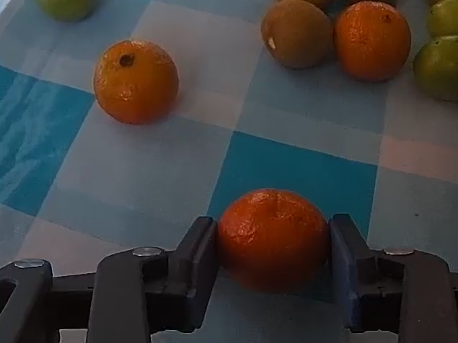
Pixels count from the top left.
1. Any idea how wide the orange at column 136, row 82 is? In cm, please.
3.1 centimetres
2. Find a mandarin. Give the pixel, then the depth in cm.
column 273, row 239, 13.3 centimetres
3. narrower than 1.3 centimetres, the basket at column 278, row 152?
Not found
